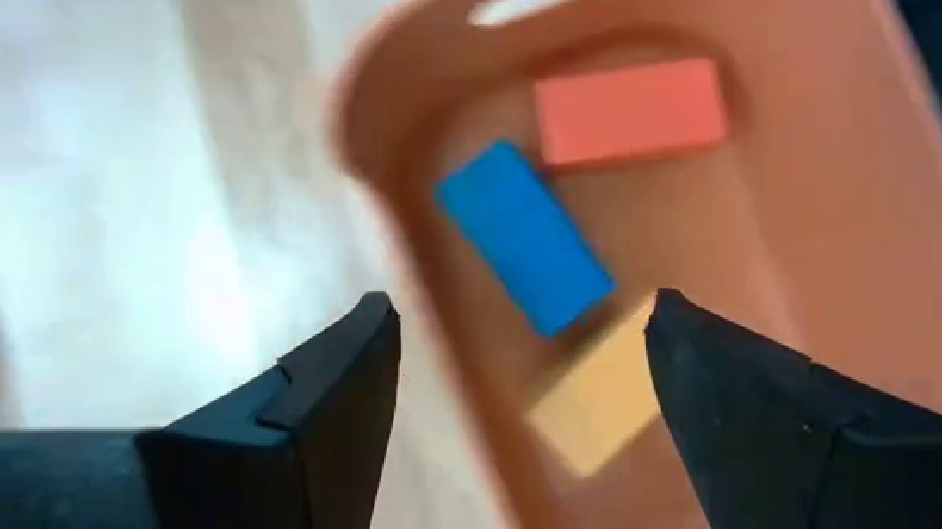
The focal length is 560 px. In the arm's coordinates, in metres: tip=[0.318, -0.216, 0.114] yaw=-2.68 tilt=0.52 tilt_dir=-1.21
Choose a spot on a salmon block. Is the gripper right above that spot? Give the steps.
Salmon block: pixel (629, 112)
Going straight down, the gripper lands at: (484, 320)
Offset right in the picture ≈ 0.046 m
Offset up in the picture ≈ 0.068 m
Picture right, in the arm's axes = (cos(yaw), sin(yaw)) = (cos(-2.68), sin(-2.68)) = (-0.895, -0.445)
Picture up, in the arm's axes = (-sin(yaw), cos(yaw)) = (0.445, -0.895)
Move = offset right × picture right + offset up × picture up = 0.046 × (-0.895, -0.445) + 0.068 × (0.445, -0.895) = (-0.011, -0.081) m
New position = tip + move = (0.318, -0.216) + (-0.011, -0.081) = (0.307, -0.297) m
Distance to move = √((-0.011)² + (-0.081)²) = 0.082 m
Lined up (within 0.02 m)? 0.082 ≥ 0.02, so no
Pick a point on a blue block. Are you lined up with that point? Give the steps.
Blue block: pixel (520, 236)
Going straight down, the gripper lands at: (484, 320)
Offset right in the picture ≈ 0.010 m
Offset up in the picture ≈ 0.026 m
Picture right, in the arm's axes = (cos(yaw), sin(yaw)) = (cos(-2.68), sin(-2.68)) = (-0.895, -0.445)
Picture up, in the arm's axes = (-sin(yaw), cos(yaw)) = (0.445, -0.895)
Move = offset right × picture right + offset up × picture up = 0.010 × (-0.895, -0.445) + 0.026 × (0.445, -0.895) = (0.003, -0.028) m
New position = tip + move = (0.318, -0.216) + (0.003, -0.028) = (0.321, -0.244) m
Distance to move = √(0.003² + (-0.028)²) = 0.028 m
Lined up (within 0.02 m)? 0.028 ≥ 0.02, so no
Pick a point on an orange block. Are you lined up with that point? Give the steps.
Orange block: pixel (593, 400)
Going straight down, the gripper lands at: (484, 320)
Offset right in the picture ≈ 0.032 m
Offset up in the picture ≈ -0.025 m
Picture right, in the arm's axes = (cos(yaw), sin(yaw)) = (cos(-2.68), sin(-2.68)) = (-0.895, -0.445)
Picture up, in the arm's axes = (-sin(yaw), cos(yaw)) = (0.445, -0.895)
Move = offset right × picture right + offset up × picture up = 0.032 × (-0.895, -0.445) + (-0.025) × (0.445, -0.895) = (-0.040, 0.008) m
New position = tip + move = (0.318, -0.216) + (-0.040, 0.008) = (0.278, -0.208) m
Distance to move = √((-0.040)² + 0.008²) = 0.041 m
Lined up (within 0.02 m)? 0.041 ≥ 0.02, so no
